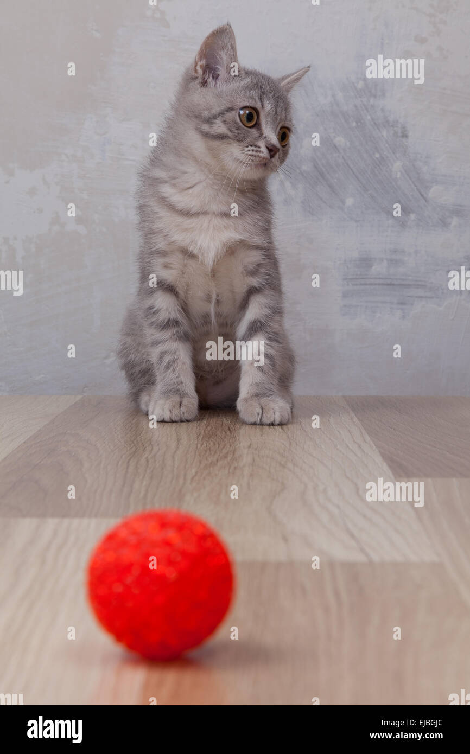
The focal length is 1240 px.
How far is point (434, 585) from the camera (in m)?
0.462
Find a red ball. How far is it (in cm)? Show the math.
Pixel: (164, 587)
Endpoints: (146, 657), (173, 510)
Size in pixels = √((173 - 146)² + (657 - 510)²) = 149 px
True size ≈ 5.1 cm
Depth = focal length × true size / size in pixels = 1240 × 5.1 / 149 = 42.4 cm
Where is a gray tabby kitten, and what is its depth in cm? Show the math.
Pixel: (212, 245)
Endpoints: (194, 417), (227, 25)
Size in pixels = √((227 - 194)² + (417 - 25)²) = 393 px
True size ≈ 22.6 cm
Depth = focal length × true size / size in pixels = 1240 × 22.6 / 393 = 71.3 cm
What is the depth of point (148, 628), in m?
0.420
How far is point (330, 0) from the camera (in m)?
0.848
